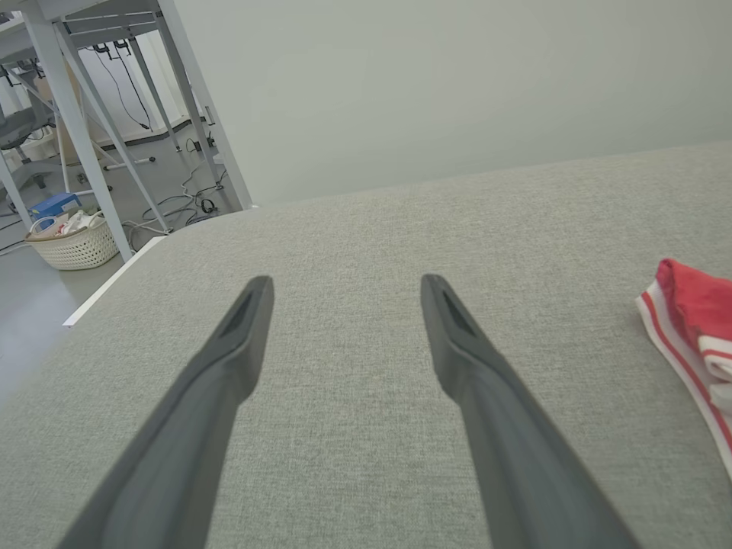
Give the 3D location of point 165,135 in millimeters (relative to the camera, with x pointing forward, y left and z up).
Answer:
(2685, 1536, 1076)

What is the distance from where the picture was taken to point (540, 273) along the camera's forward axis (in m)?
0.278

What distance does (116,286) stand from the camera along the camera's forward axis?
417 mm

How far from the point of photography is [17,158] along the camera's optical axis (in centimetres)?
237.8

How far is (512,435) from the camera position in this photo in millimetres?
68

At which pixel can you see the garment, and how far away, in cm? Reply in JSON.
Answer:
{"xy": [723, 320], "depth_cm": 18.8}

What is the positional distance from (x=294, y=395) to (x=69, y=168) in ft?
9.387

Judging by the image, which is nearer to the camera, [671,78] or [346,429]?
[346,429]

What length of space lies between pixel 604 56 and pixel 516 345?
543mm

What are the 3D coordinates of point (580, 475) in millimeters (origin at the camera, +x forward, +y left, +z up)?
(61, -33, -31)

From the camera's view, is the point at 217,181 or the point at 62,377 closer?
the point at 62,377

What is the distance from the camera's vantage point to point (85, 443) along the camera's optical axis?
0.236 metres

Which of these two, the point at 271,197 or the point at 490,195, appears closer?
the point at 490,195

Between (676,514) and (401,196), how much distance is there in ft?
1.140

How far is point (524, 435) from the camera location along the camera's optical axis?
0.221 feet

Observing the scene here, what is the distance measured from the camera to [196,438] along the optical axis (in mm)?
63

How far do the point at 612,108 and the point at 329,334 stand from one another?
600 millimetres

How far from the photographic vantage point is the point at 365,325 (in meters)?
0.271

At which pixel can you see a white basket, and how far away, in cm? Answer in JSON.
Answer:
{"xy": [73, 245], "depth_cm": 127.1}
